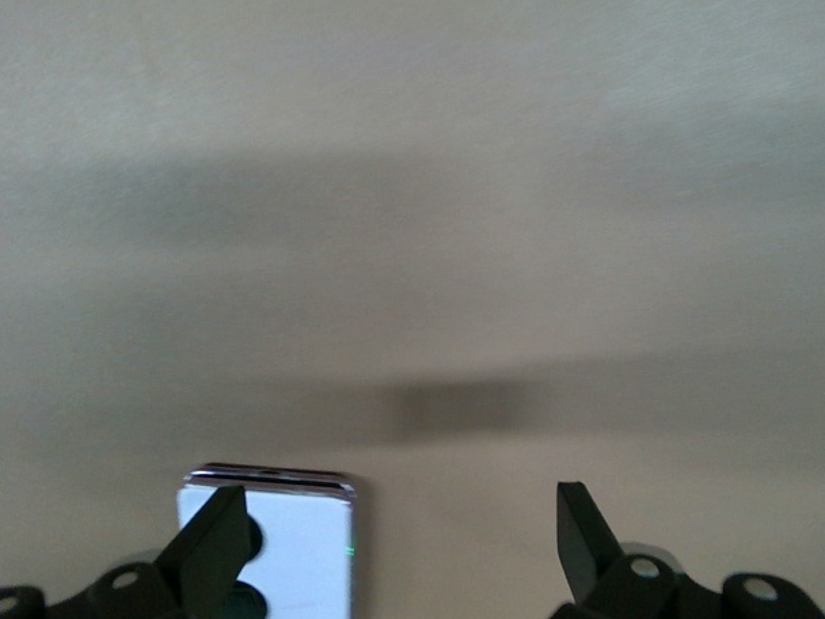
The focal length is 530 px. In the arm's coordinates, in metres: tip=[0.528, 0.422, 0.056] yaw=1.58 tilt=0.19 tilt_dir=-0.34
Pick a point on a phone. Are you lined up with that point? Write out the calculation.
Phone: pixel (296, 574)
Going straight down, the gripper lands at: (418, 407)
Gap right in the image ≈ -0.054 m
Gap up in the image ≈ -0.074 m
Image right, in the arm's axes = (cos(yaw), sin(yaw)) = (cos(1.58), sin(1.58)) = (-0.009, 1.000)
Image up, in the arm's axes = (-sin(yaw), cos(yaw)) = (-1.000, -0.009)
Move = gap right × image right + gap up × image up = -0.054 × (-0.009, 1.000) + (-0.074) × (-1.000, -0.009) = (0.074, -0.053) m
New position = tip + move = (0.528, 0.422) + (0.074, -0.053) = (0.602, 0.369) m
Length of the move = √(0.074² + (-0.053)²) = 0.091 m
Lined up (within 0.02 m)? 0.091 ≥ 0.02, so no
